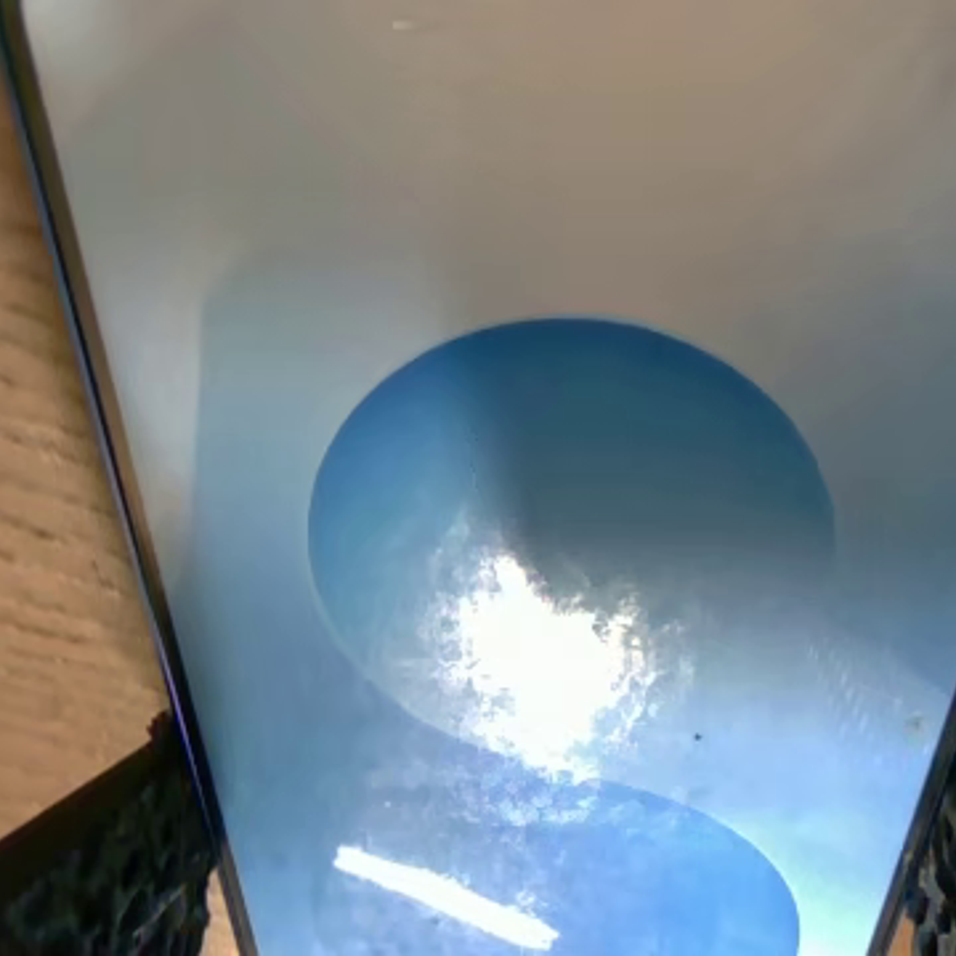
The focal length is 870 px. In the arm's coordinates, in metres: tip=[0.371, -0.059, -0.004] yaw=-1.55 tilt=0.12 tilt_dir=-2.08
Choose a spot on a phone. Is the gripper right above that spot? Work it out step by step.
Phone: pixel (590, 296)
Where the gripper would land: (561, 784)
Gap right in the picture ≈ 0.002 m
Gap up in the picture ≈ 0.055 m
Picture right, in the arm's axes = (cos(yaw), sin(yaw)) = (cos(-1.55), sin(-1.55)) = (0.021, -1.000)
Picture up, in the arm's axes = (-sin(yaw), cos(yaw)) = (1.000, 0.021)
Move = gap right * picture right + gap up * picture up = 0.002 * (0.021, -1.000) + 0.055 * (1.000, 0.021) = (0.055, -0.001) m
New position = tip + move = (0.371, -0.059) + (0.055, -0.001) = (0.426, -0.060) m
Length of the move = sqrt(0.055^2 + (-0.001)^2) = 0.055 m
Lined up (within 0.02 m)? 0.055 >= 0.02, so no
